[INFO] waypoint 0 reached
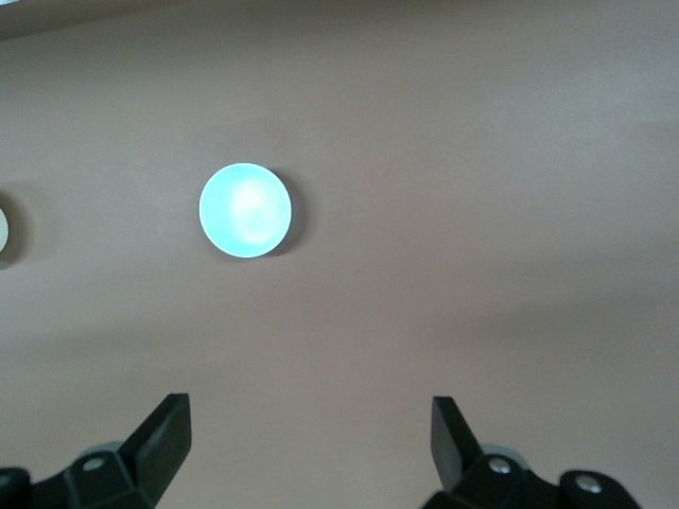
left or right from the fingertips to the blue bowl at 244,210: left
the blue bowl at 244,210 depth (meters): 0.56
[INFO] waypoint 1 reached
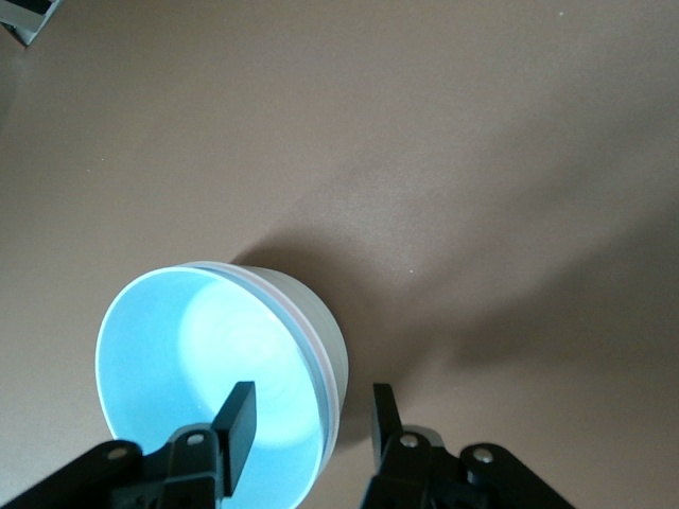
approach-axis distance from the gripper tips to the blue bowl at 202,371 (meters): 0.07
